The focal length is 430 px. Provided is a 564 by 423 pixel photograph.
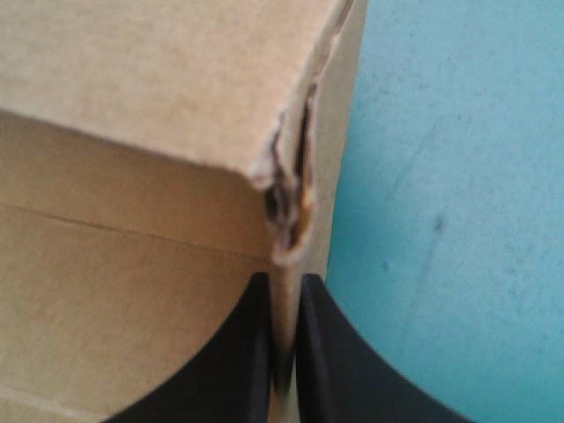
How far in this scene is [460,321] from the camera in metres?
0.245

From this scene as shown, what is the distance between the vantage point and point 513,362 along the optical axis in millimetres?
242

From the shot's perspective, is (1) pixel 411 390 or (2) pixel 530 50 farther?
(2) pixel 530 50

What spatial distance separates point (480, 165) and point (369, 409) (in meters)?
0.207

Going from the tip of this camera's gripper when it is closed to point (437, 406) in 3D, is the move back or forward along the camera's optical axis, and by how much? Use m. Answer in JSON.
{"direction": "back", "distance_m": 0.058}

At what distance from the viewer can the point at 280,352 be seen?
9.8 cm

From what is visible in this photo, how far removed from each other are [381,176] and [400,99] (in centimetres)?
4.5

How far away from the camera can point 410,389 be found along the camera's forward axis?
69mm

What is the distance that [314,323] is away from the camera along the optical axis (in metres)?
0.091

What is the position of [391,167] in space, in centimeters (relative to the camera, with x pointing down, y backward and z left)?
(-1.3, -24.7, -6.3)

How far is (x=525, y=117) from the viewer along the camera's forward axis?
9.27 inches

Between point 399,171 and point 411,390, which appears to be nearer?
point 411,390

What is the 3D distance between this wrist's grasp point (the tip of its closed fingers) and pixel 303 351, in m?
0.032

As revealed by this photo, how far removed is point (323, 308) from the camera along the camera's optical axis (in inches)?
3.85

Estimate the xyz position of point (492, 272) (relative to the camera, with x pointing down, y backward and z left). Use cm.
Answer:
(4.5, -24.1, -11.6)

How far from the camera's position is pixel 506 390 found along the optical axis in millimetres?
243

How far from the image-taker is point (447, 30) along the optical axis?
0.239 metres

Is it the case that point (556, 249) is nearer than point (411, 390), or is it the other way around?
point (411, 390)

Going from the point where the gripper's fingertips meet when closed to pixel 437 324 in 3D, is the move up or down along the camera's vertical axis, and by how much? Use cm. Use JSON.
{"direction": "down", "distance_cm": 4.3}

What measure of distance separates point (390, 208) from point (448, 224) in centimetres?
3.2

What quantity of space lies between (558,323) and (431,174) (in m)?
0.105

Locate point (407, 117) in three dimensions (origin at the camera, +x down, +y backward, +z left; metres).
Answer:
(-0.041, -0.244, -0.071)

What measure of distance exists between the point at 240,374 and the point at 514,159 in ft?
0.711

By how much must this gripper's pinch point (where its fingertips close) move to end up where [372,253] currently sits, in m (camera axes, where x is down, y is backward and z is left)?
(0.004, -0.128, -0.051)

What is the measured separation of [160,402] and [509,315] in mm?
231
